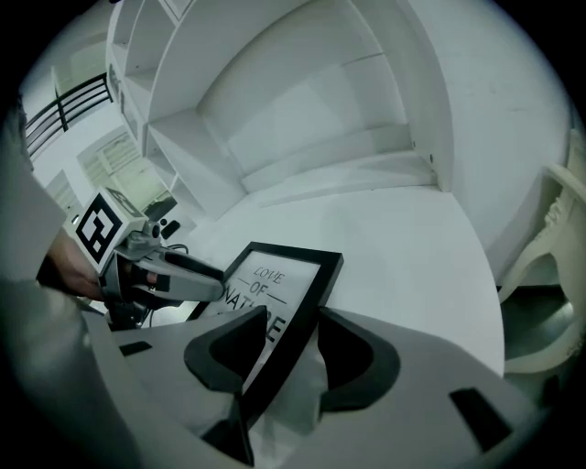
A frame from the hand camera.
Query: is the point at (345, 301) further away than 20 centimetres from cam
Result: No.
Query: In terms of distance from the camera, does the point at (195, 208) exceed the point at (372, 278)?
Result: Yes.
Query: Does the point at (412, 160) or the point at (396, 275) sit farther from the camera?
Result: The point at (412, 160).
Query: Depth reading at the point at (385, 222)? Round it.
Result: About 16 centimetres.
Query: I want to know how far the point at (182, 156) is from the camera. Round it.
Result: About 41 centimetres.
